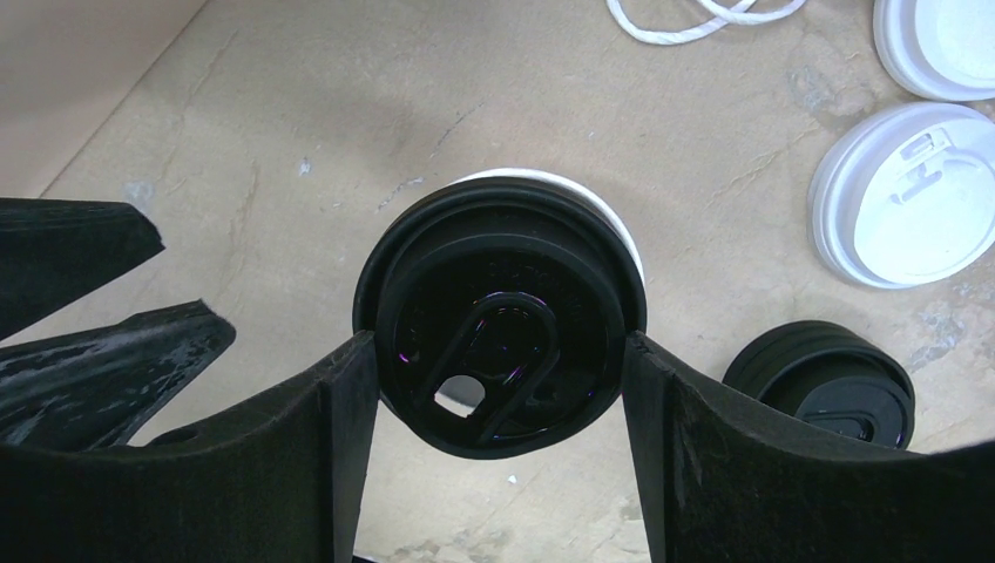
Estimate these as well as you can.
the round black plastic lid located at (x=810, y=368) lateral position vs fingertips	15.2 centimeters right
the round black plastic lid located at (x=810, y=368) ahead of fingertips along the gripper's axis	4.4 centimeters
